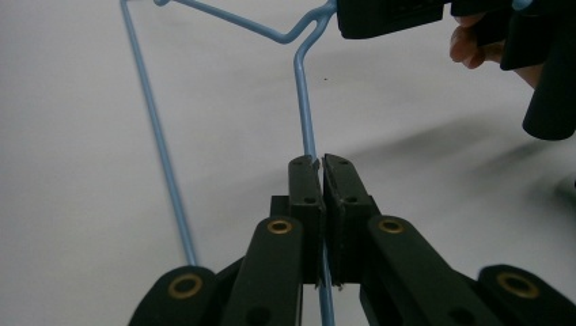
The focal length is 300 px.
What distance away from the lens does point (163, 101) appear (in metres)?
0.203

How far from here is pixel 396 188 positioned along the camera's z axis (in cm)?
19.2

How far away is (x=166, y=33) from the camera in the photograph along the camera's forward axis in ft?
0.800

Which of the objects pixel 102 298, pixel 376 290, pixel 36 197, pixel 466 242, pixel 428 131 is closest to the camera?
pixel 376 290

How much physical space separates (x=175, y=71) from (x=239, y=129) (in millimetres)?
73

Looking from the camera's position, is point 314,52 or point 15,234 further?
point 314,52

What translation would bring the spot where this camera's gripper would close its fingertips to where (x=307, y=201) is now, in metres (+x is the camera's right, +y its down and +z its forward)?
(-0.004, 0.003, -0.035)

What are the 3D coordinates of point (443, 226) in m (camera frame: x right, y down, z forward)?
(0.096, 0.039, 0.182)

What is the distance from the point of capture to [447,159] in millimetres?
214

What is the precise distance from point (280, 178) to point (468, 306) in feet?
0.464

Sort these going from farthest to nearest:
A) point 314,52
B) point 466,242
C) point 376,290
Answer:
point 314,52
point 466,242
point 376,290

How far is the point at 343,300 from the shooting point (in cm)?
14.7

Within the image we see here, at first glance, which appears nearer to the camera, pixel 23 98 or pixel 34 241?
pixel 34 241

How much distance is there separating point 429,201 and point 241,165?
124 millimetres

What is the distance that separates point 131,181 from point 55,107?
77 mm

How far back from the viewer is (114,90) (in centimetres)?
20.2

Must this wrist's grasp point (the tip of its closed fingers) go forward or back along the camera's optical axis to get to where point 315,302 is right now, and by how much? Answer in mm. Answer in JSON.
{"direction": "forward", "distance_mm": 30}

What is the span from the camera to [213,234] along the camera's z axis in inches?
6.19

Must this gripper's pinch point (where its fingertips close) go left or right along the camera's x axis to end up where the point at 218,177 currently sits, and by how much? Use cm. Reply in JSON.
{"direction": "left", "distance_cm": 5.2}

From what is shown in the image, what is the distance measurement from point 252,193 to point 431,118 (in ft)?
0.522

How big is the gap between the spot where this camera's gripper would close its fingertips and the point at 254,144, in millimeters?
89

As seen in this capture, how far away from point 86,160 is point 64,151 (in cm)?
1.5

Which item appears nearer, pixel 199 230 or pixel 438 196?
pixel 199 230

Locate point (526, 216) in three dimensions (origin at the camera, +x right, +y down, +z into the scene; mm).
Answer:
(159, 36, 195)

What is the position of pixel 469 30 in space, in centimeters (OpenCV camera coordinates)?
(11.2, -8.2, 18.1)

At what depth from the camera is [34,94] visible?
0.189 m

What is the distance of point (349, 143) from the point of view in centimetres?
20.8
